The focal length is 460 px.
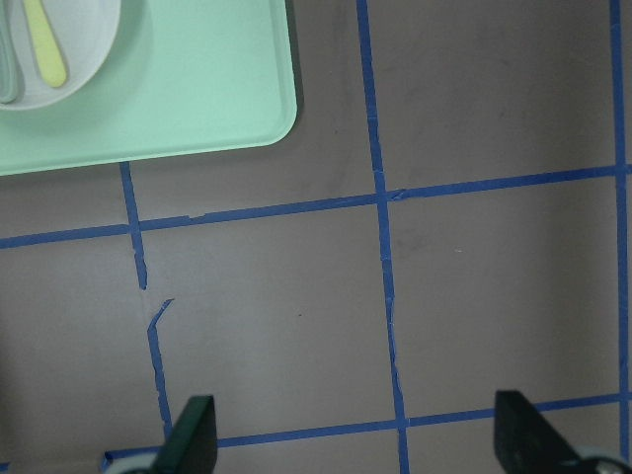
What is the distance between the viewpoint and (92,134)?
0.437 meters

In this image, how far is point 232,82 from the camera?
431 mm

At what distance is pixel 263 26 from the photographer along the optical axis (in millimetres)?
424

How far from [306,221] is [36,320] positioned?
11.61 inches

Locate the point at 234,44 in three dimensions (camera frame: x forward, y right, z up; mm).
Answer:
(426, -77, 180)

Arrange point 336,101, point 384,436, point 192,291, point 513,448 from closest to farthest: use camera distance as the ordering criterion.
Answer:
point 513,448 < point 336,101 < point 192,291 < point 384,436

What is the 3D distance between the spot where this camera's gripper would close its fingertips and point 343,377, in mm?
335

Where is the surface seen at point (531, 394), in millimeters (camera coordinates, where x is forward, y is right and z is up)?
(490, 230, -167)

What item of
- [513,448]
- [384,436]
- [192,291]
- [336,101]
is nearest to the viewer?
[513,448]

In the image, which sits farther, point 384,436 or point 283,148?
point 384,436

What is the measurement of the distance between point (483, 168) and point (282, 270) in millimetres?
222

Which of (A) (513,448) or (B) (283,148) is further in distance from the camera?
(B) (283,148)

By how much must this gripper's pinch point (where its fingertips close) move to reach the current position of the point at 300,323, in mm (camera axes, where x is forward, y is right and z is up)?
(312, -29, -30)

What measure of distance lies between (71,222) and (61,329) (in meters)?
0.112

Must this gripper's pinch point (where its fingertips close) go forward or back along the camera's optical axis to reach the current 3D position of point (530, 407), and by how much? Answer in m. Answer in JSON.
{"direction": "back", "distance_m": 0.028}

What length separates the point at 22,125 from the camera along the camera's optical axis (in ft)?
1.424

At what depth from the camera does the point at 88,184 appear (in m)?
0.446

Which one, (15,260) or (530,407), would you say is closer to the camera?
(530,407)

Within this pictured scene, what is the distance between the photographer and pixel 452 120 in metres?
0.442

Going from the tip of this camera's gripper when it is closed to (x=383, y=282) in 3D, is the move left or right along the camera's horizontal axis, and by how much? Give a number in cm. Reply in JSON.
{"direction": "right", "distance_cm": 5.5}

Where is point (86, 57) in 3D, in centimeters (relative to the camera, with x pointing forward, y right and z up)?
(42.3, -21.4, 16.8)

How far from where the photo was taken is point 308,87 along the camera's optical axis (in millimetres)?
434

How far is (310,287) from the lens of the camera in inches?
18.37

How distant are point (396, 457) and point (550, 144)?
0.364m

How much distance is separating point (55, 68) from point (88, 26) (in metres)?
0.049

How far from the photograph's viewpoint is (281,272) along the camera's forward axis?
46.3 centimetres

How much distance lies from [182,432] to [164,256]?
358 mm
